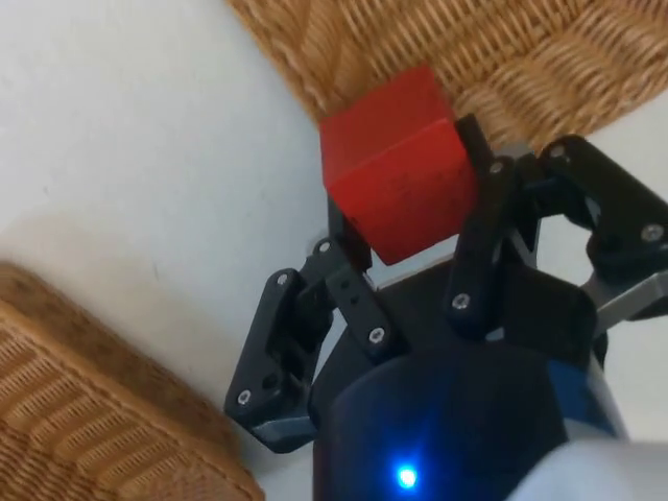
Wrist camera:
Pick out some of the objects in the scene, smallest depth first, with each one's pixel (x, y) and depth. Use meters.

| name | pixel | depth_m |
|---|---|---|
| brown wicker basket | [538, 72] | 0.316 |
| brown wicker basket | [85, 416] | 0.518 |

